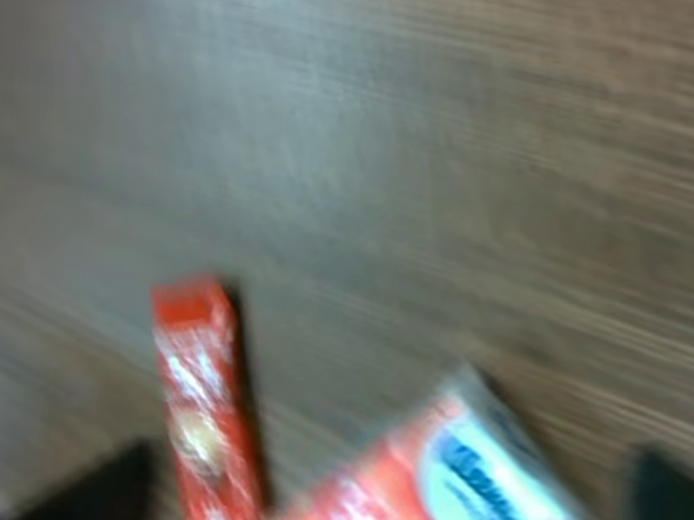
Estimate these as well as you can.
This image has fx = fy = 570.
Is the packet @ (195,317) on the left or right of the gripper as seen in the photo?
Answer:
left
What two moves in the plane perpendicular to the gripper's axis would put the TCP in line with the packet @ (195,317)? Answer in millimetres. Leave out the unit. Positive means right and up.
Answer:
(-68, -26)
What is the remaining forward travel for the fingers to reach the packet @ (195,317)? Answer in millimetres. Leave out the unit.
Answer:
94
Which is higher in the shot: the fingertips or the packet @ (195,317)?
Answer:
the packet @ (195,317)
